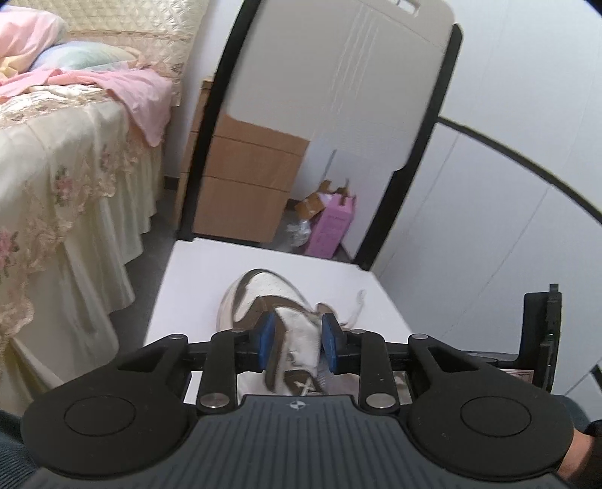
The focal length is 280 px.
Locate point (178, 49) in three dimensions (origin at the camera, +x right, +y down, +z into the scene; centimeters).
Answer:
(-45.9, -78.7, 81.6)

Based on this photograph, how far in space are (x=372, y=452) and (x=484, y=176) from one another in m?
0.80

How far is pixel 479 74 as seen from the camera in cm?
60.6

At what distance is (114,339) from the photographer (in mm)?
398

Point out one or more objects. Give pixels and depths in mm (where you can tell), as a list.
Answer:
- bedspread (57, 181)
- shoe (280, 320)
- drawers (241, 188): 950 mm
- bench (199, 271): 350 mm

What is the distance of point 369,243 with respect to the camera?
1.618 feet

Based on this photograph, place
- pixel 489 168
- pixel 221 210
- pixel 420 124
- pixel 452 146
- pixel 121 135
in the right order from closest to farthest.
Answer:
pixel 420 124, pixel 121 135, pixel 489 168, pixel 452 146, pixel 221 210

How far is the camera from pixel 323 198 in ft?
3.87

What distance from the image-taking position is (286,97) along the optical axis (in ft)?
1.10

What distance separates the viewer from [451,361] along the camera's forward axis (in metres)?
0.08

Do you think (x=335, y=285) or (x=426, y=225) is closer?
(x=335, y=285)

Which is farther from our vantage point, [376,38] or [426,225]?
[426,225]

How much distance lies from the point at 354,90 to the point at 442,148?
0.57 metres

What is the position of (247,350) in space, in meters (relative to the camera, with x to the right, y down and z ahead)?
(-0.018, 0.035, 0.095)

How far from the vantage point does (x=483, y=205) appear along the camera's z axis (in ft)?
2.04

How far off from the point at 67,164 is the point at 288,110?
1.009 ft

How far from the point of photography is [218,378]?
0.07 meters

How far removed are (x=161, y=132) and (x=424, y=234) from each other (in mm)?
921
